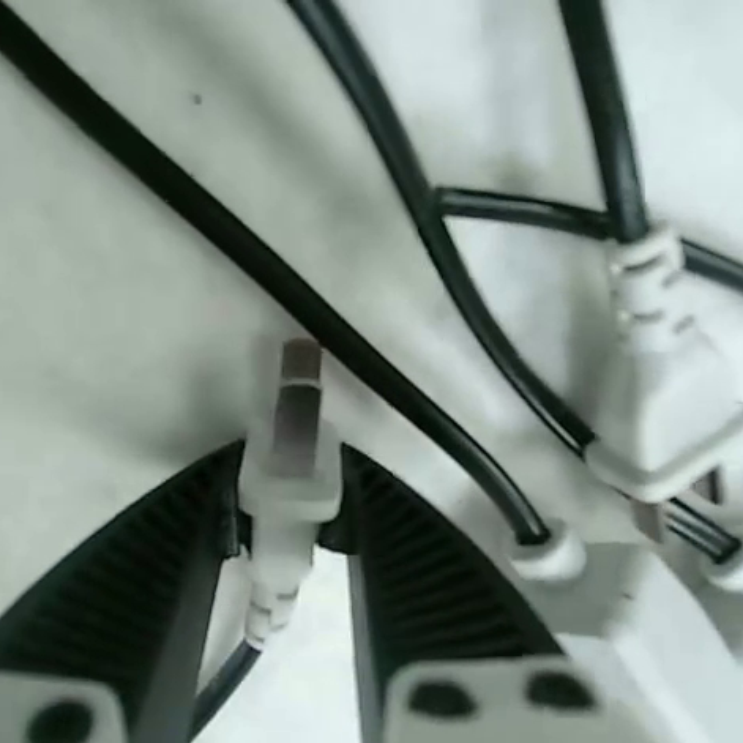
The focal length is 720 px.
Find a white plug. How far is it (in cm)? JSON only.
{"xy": [289, 472], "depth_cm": 11.6}
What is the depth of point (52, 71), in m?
0.112
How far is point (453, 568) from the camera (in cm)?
10.1
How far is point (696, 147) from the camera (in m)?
0.123
